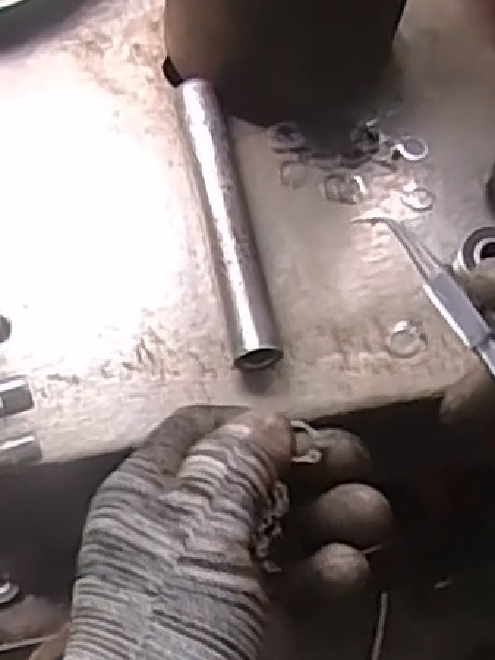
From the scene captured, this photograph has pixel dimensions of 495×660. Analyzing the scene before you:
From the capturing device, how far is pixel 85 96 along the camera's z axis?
0.459 metres

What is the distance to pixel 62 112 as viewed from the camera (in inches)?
17.87

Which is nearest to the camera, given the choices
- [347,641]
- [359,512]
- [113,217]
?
[359,512]

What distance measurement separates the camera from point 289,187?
44.5 centimetres

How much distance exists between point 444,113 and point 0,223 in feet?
0.733

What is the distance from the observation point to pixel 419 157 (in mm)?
463

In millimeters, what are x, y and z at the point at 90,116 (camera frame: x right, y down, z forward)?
(-76, -102, 455)

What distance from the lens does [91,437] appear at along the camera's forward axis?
1.249 ft

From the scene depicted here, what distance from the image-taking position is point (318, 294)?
425 mm

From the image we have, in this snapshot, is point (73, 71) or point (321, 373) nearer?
point (321, 373)

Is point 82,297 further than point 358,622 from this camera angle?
No

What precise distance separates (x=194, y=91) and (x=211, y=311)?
107mm

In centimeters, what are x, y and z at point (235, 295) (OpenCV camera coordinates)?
(-0.6, -1.4, 40.1)

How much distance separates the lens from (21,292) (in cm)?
41.0

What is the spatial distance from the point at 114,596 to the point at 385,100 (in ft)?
0.984

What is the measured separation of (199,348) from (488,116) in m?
0.193

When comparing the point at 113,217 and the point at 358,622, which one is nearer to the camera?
the point at 113,217

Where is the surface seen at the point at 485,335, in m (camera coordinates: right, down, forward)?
(0.073, 0.002, 0.298)

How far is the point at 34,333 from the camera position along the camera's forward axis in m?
0.401

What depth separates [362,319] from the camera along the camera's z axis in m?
0.422

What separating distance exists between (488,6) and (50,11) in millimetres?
229

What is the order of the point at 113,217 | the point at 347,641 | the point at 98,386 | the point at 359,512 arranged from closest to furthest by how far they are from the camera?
1. the point at 359,512
2. the point at 98,386
3. the point at 113,217
4. the point at 347,641

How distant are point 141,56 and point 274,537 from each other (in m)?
0.257
